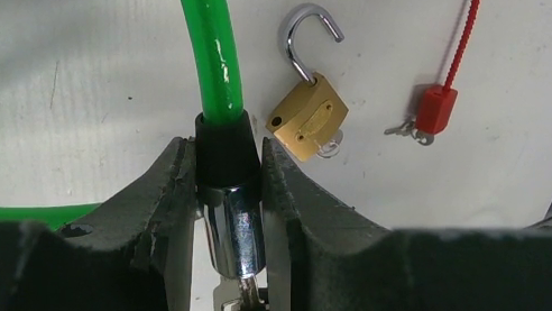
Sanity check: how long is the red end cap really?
Roughly 3.7 centimeters at its longest.
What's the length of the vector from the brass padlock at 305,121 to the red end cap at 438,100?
Around 12.2 centimeters, point to point.
